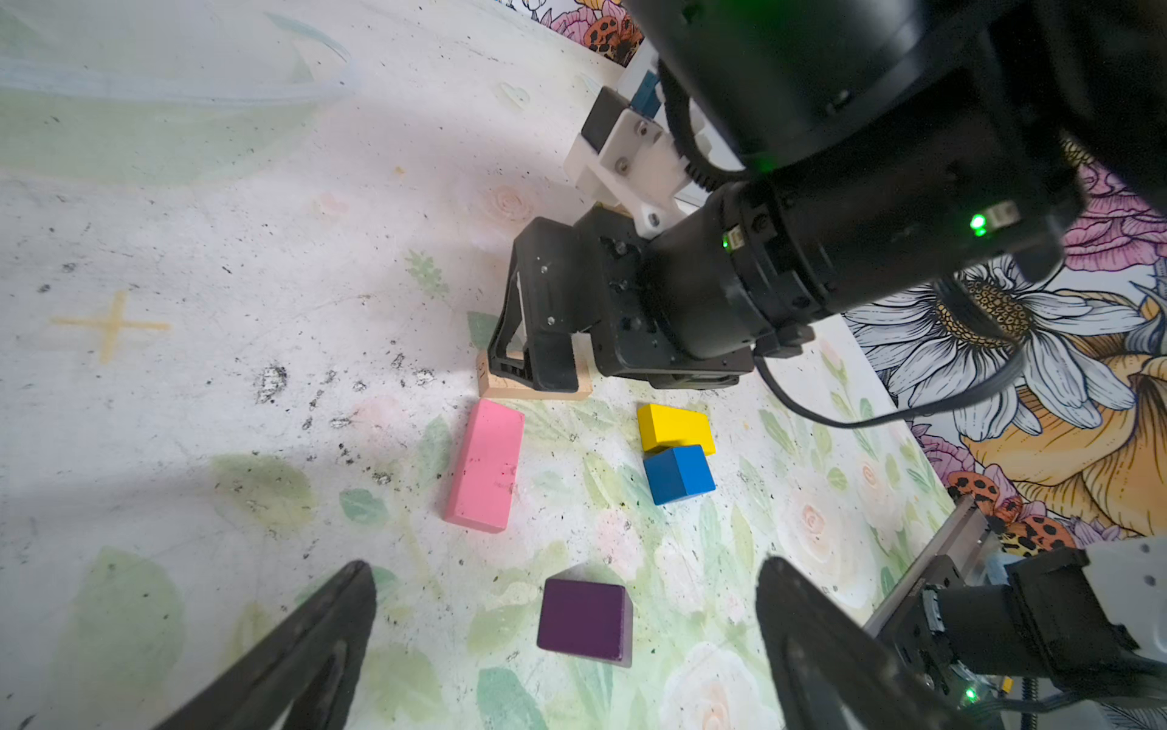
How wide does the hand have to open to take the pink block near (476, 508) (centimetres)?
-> 3.0cm
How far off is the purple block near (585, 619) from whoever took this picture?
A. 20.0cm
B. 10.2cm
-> A.
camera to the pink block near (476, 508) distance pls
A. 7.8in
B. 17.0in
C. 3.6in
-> A.
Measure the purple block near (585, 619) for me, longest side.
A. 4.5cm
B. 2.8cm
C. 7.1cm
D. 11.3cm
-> A.
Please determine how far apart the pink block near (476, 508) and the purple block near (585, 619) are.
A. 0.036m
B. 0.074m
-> B.
